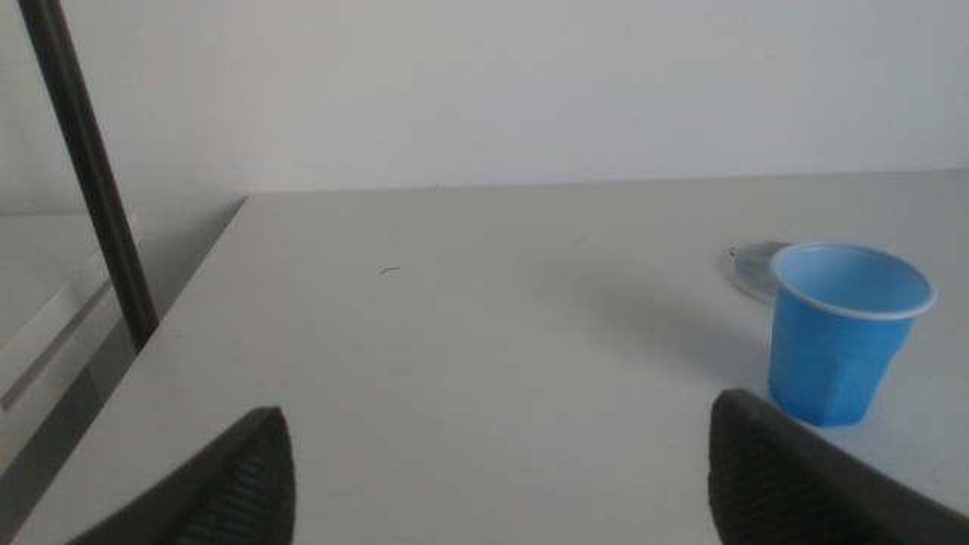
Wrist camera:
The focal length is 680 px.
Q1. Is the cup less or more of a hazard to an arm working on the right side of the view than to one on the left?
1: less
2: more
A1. 2

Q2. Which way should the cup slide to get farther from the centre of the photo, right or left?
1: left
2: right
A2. 2

